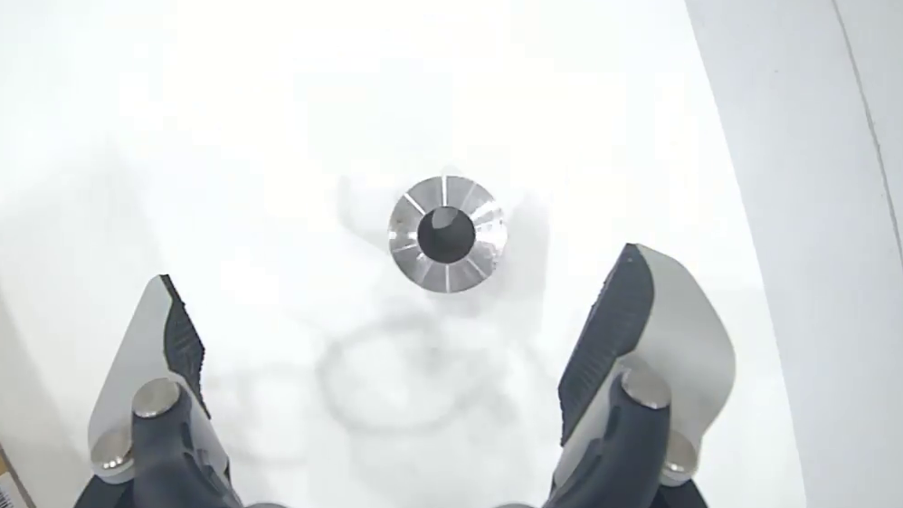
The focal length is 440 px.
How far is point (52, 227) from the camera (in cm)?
22.4
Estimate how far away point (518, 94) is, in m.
0.177
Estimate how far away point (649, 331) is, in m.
0.076
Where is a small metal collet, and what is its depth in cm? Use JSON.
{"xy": [444, 233], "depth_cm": 13.8}
